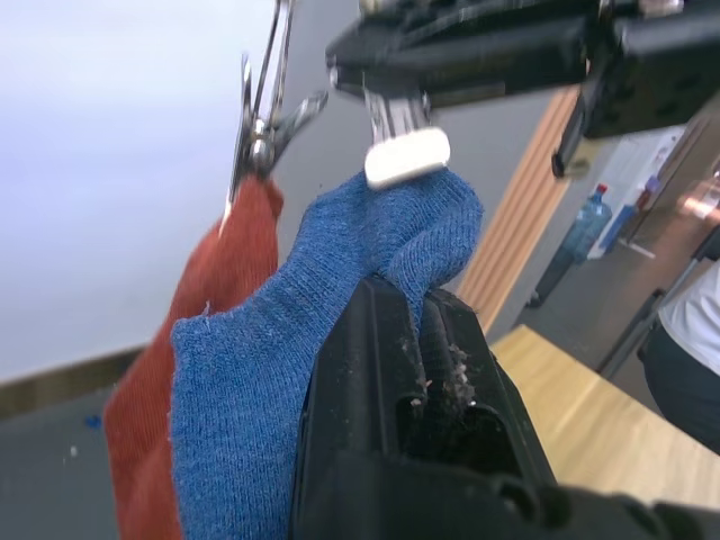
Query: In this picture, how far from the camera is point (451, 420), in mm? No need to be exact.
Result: 65 mm
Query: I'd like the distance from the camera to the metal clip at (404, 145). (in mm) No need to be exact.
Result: 112 mm
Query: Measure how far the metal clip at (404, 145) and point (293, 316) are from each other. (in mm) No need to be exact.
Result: 51 mm
